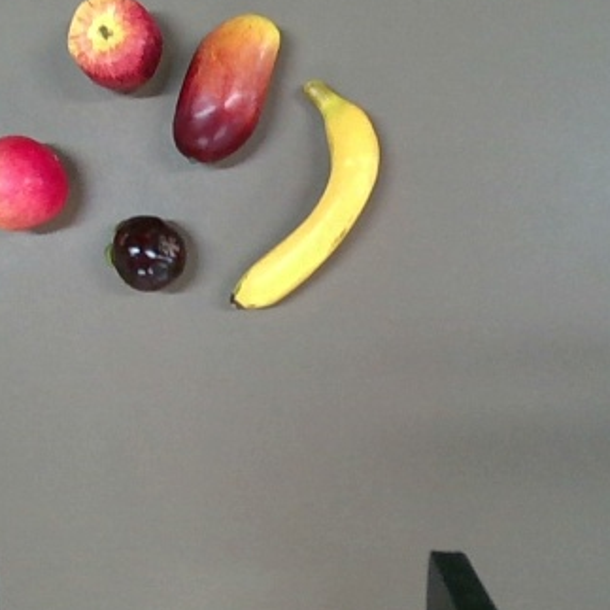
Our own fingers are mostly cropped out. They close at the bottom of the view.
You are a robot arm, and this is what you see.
Looking down the gripper's axis, how far ahead of the tips is the banana at <312, 242>? Measure in inches. Leave out the unit. -> 16.3
Give me the side offset to the banana at <312, 242>, measured from the fingertips. Measure in inches. Leave out the unit. Positive means right. -> 2.1
